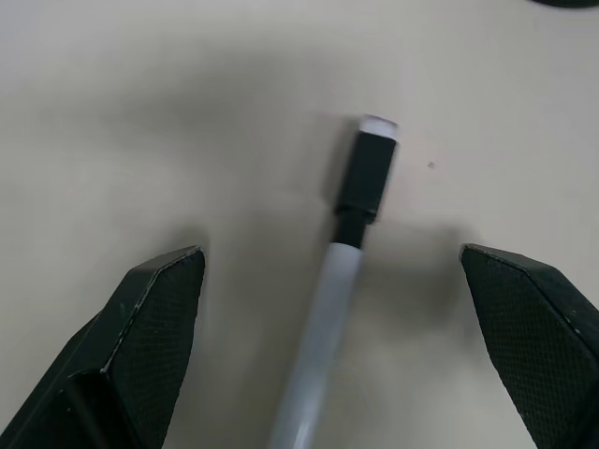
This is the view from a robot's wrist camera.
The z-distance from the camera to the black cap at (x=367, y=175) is 10.6 centimeters.
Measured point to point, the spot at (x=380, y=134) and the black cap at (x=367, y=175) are 1.3 centimeters apart.
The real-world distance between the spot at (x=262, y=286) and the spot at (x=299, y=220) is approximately 2.1 centimeters.
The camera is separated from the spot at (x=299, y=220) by 10.5 centimeters.
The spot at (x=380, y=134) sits 10.8 centimeters from the camera.
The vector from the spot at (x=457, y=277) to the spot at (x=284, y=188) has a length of 5.5 centimeters.
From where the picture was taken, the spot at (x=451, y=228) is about 10.5 centimeters away.
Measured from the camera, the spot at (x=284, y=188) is 10.9 centimeters away.
